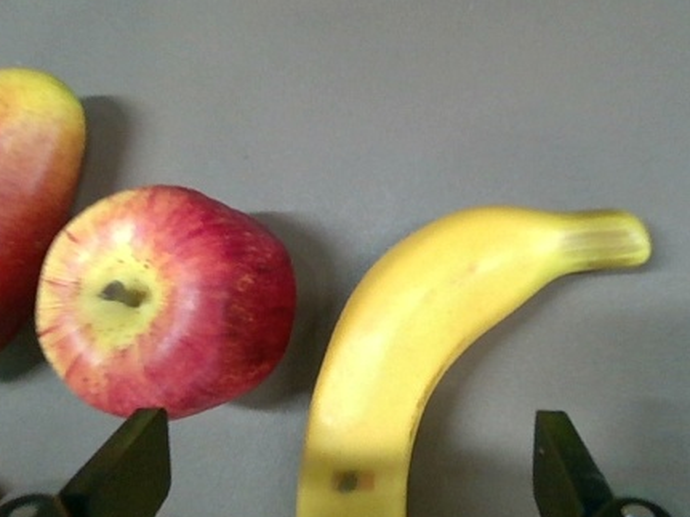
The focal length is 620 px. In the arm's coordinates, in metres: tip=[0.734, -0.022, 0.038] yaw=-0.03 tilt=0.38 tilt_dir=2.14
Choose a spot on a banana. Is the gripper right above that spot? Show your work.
Banana: at (410, 373)
Where the gripper would land: (360, 442)
Offset right in the picture ≈ 0.014 m
Offset up in the picture ≈ 0.018 m
Picture right, in the arm's axes = (cos(yaw), sin(yaw)) = (cos(-0.03), sin(-0.03)) = (1.000, -0.030)
Picture up, in the arm's axes = (-sin(yaw), cos(yaw)) = (0.030, 1.000)
Move = offset right · picture right + offset up · picture up = 0.014 · (1.000, -0.030) + 0.018 · (0.030, 1.000) = (0.015, 0.018) m
New position = tip + move = (0.734, -0.022) + (0.015, 0.018) = (0.749, -0.004) m
Length of the move = √(0.015² + 0.018²) = 0.023 m
Lined up (within 0.02 m)? 0.023 ≥ 0.02, so no
